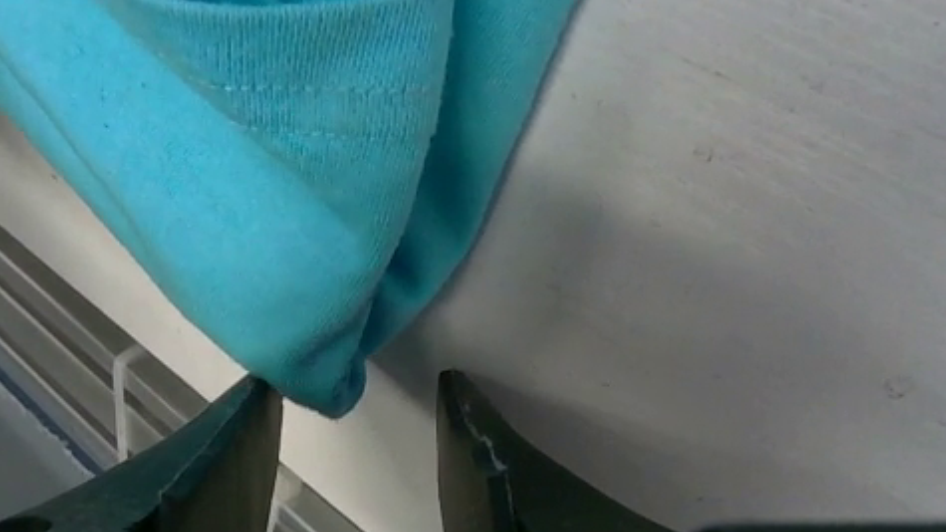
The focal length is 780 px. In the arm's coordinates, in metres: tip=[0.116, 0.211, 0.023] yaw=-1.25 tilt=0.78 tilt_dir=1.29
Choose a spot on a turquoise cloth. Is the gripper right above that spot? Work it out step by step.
Turquoise cloth: at (267, 30)
Spot straight below the gripper: (357, 389)
Error right in the picture ~ 0.009 m, ignoring height (the point only appears left of the landing spot because of the viewpoint)
Error up in the picture ~ 0.070 m
Picture right, in the arm's axes = (cos(yaw), sin(yaw)) = (cos(-1.25), sin(-1.25)) = (0.315, -0.949)
Picture up, in the arm's axes = (-sin(yaw), cos(yaw)) = (0.949, 0.315)
Move = error right * picture right + error up * picture up = 0.009 * (0.315, -0.949) + 0.070 * (0.949, 0.315) = (0.069, 0.014) m
New position = tip + move = (0.116, 0.211) + (0.069, 0.014) = (0.185, 0.225) m
Distance to move = sqrt(0.069**2 + 0.014**2) = 0.070 m
Lined up (within 0.02 m)? 0.070 >= 0.02, so no
